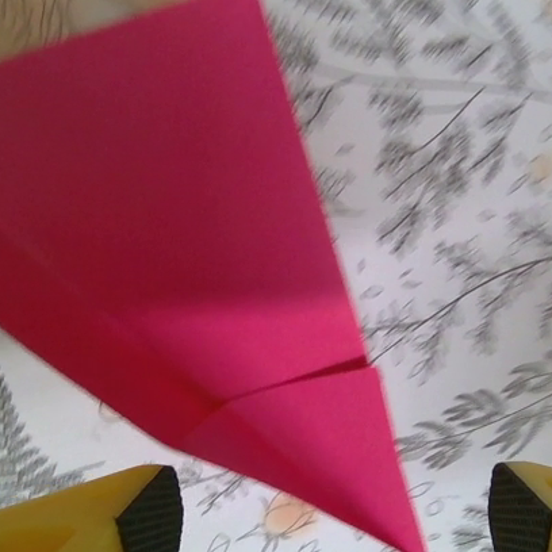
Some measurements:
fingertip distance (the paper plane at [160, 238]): 8 centimetres
